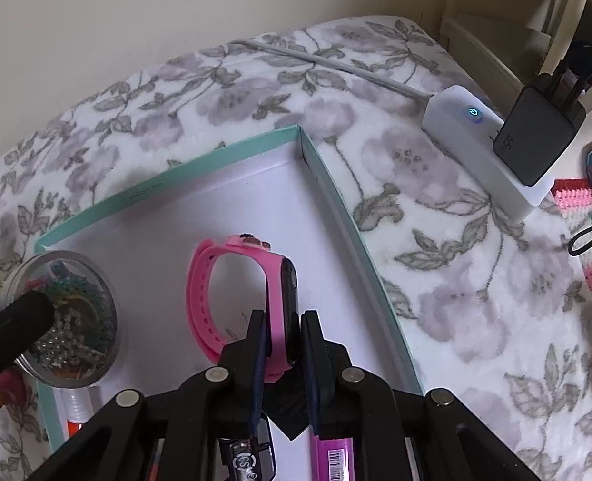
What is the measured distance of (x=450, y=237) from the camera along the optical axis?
0.582 feet

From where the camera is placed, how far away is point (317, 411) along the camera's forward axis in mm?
69

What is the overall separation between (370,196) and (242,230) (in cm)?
8.9

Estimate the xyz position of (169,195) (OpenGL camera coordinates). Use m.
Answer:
(-0.091, 0.032, -0.196)

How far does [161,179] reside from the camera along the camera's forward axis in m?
0.182

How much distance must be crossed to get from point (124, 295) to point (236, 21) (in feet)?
1.104

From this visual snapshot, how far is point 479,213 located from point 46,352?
272mm

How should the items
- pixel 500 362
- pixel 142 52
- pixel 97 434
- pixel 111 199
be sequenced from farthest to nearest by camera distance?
pixel 142 52
pixel 111 199
pixel 500 362
pixel 97 434

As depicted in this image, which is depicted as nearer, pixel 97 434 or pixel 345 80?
pixel 97 434

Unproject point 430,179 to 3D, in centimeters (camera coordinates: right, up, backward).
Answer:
(9.9, 4.4, -19.5)

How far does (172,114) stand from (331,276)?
0.212 meters

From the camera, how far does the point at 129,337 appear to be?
164mm

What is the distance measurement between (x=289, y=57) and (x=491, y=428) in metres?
0.365

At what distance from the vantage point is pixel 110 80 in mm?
292

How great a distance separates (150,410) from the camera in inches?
2.45

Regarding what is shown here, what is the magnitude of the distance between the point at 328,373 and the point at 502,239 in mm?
172

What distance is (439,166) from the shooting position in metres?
0.199

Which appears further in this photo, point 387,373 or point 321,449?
point 387,373

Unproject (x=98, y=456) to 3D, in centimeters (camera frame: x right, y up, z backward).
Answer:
(-4.7, -5.2, -4.3)

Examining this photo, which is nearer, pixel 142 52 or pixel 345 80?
pixel 345 80

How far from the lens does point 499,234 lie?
174 millimetres

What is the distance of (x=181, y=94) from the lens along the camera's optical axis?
257mm

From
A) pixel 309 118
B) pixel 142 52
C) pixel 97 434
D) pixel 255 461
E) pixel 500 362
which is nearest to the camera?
pixel 97 434
